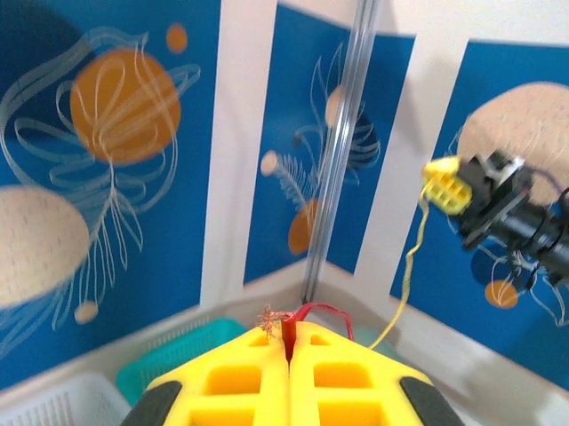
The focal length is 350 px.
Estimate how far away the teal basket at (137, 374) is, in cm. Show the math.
True size ≈ 24.7 cm
Opposite edges: (121, 391), (230, 319)
Size in the image = √((230 − 121)² + (391 − 319)²) = 131 px
Depth = focal length × true size ÷ size in the image = 350 × 24.7 ÷ 131 = 66.0 cm
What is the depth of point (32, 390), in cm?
54.1
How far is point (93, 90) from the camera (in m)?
0.461
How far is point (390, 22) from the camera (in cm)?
79.2
